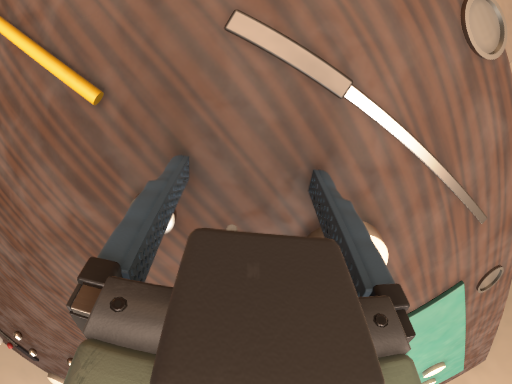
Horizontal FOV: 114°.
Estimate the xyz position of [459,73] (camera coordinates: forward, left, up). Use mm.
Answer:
(128, -143, 83)

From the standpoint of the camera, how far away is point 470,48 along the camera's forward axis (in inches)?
4.63

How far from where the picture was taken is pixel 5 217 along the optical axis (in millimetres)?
190

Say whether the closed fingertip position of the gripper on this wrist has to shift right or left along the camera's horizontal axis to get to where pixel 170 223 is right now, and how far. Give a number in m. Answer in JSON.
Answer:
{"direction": "left", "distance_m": 0.058}

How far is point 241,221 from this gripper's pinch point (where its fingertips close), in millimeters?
39

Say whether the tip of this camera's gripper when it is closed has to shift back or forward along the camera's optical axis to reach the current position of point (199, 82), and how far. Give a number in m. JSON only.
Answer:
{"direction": "back", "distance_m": 0.030}

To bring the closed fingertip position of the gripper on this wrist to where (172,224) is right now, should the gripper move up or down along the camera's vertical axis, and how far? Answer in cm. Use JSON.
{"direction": "down", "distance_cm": 3.6}

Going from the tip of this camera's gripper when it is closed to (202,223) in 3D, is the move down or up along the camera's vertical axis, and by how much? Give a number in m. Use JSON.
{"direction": "down", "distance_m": 0.035}

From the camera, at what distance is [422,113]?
0.145m

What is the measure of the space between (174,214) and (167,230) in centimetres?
1.5

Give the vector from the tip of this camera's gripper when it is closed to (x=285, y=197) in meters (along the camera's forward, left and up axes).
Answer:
(0.009, -0.024, -0.016)

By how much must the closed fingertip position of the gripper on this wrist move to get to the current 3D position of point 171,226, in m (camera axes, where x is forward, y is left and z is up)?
(0.013, 0.058, -0.037)

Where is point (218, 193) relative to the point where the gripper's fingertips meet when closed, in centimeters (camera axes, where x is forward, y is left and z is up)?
(0.8, 2.2, -1.3)

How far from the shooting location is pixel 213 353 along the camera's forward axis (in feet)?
0.091

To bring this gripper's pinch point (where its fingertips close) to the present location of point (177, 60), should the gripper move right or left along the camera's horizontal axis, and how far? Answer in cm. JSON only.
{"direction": "left", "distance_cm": 4.2}

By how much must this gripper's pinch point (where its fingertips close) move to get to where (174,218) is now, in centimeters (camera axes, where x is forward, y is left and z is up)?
(1.1, 5.5, -3.1)

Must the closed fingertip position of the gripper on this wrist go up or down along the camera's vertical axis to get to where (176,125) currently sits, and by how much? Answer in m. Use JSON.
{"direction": "up", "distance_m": 0.029}

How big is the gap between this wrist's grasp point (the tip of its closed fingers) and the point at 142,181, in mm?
77
